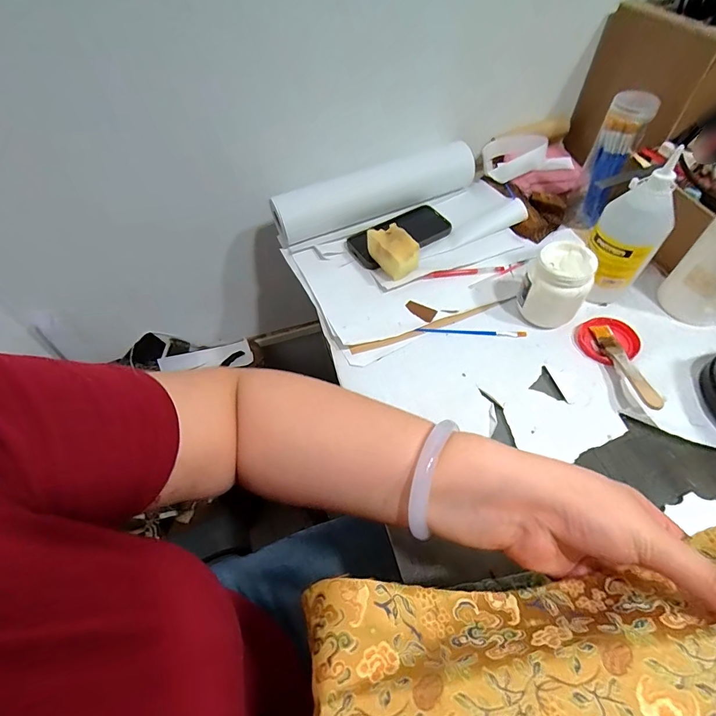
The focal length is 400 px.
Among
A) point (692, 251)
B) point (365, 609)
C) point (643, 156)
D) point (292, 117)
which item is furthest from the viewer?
point (643, 156)

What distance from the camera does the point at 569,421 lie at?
18.22 inches

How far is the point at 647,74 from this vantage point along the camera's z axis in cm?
60.0

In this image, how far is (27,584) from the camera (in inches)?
6.58

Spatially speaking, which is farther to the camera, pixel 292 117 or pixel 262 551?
pixel 262 551

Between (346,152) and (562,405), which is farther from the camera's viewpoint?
(346,152)

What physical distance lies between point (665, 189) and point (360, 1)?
37.5 centimetres

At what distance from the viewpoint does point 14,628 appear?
155 mm

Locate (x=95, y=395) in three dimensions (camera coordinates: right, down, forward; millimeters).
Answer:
(-160, 23, 242)

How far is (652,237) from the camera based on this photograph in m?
0.474

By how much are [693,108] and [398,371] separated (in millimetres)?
561

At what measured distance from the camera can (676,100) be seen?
0.563 m

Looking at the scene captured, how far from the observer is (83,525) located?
0.673 ft

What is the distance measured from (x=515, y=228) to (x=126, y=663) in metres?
0.691

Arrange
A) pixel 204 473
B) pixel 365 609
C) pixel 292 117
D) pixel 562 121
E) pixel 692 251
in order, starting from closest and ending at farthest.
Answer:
pixel 365 609, pixel 204 473, pixel 292 117, pixel 692 251, pixel 562 121

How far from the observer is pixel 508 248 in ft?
2.013

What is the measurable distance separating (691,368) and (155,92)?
25.19 inches

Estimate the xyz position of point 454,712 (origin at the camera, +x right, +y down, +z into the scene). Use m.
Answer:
(0.047, 0.171, 0.193)

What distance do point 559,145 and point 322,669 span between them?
35.31 inches

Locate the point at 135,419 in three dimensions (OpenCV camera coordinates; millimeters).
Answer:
(-141, 39, 252)

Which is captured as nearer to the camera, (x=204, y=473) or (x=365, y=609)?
(x=365, y=609)

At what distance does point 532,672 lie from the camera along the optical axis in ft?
0.655

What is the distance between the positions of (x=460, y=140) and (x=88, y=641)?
0.741m
